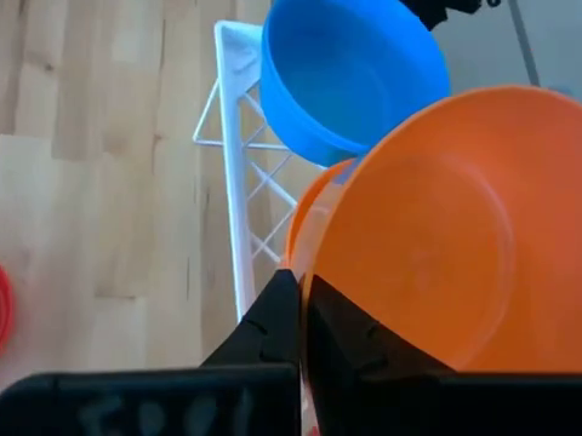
Query: Guess how far the white lattice tray at column 235, row 182 is from the lens. Give it in mm.
Result: 230
Query: Find the depth of the spot at pixel column 266, row 141. Give it in mm.
Result: 418
Query: Depth of the spot at pixel column 576, row 153 from the viewer? Give it in mm.
Result: 129
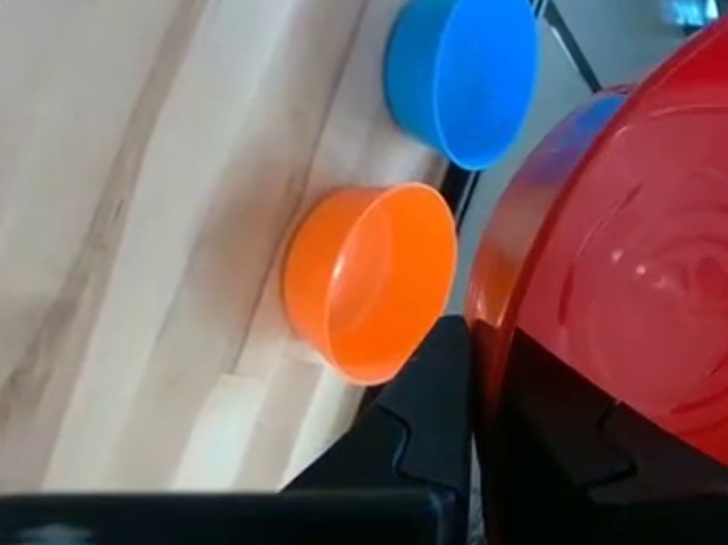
Query: Guess how far the spot at pixel column 200, row 116 is from the lens. Give it in mm.
Result: 317
Query: Find the depth of the spot at pixel column 504, row 416. Give it in mm.
Result: 84
Query: Depth of the spot at pixel column 680, row 32 from the viewer? Give it in mm.
Result: 3487
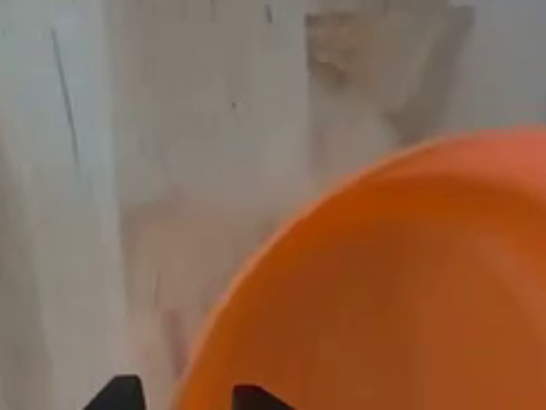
Query: Guess how far the spot at pixel column 359, row 317 is from the lens. Give it in mm.
Result: 164
Query: Find the depth of the spot at pixel column 342, row 237. Give it in mm.
Result: 162
Query: Depth of the orange mini bowl at column 482, row 371 from the viewer? Give it in mm.
Result: 171
